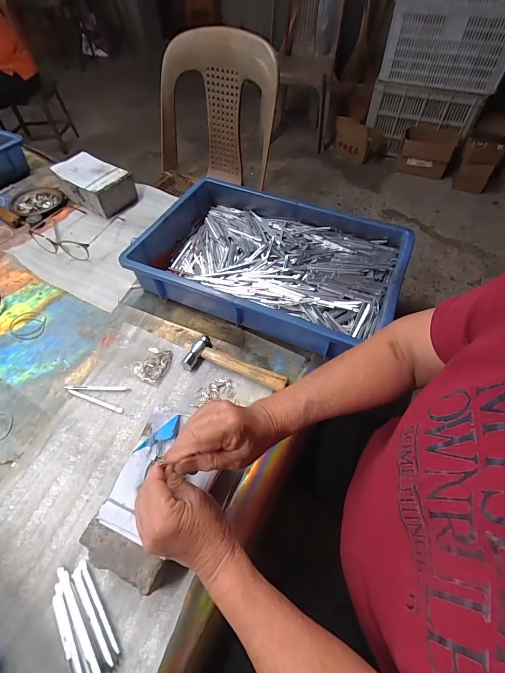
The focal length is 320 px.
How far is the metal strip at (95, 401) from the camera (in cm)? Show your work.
Opposite edges: (67, 390), (123, 412)
Physical span ≈ 8.5 cm
Apparent span = √((123 − 67)² + (412 − 390)²) = 60 px
Distance from the camera = focal length × physical span / apparent span = 320 × 8.5 / 60 = 45.3 cm
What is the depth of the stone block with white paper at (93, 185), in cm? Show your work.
Opposite edges: (51, 166), (134, 203)
Physical span ≈ 20.6 cm
Apparent span = √((134 − 51)² + (203 − 166)²) = 91 px
Distance from the camera = focal length × physical span / apparent span = 320 × 20.6 / 91 = 72.4 cm
